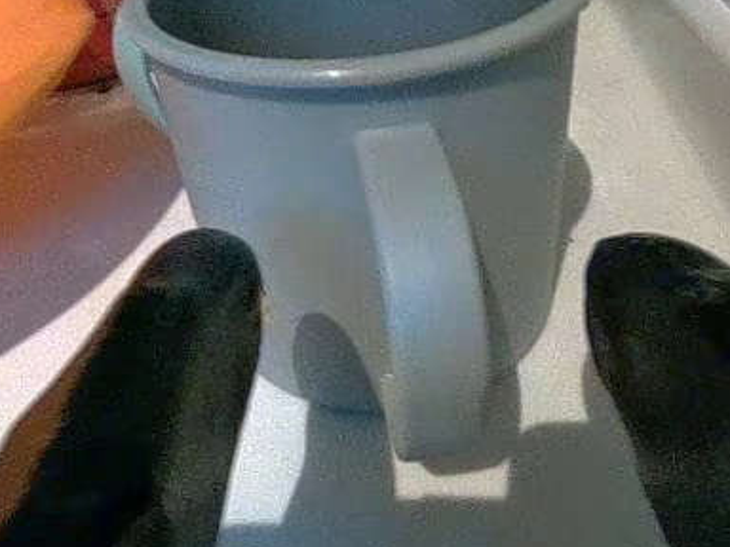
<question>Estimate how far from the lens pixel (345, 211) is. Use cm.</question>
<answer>11.8cm.</answer>
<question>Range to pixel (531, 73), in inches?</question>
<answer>4.5in.</answer>
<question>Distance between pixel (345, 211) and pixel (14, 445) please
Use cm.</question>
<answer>6.2cm.</answer>
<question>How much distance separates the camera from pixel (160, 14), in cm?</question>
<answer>13.7cm.</answer>
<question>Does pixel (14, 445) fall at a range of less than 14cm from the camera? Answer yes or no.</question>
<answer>Yes.</answer>
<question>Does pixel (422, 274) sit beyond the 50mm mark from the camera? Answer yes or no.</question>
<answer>Yes.</answer>
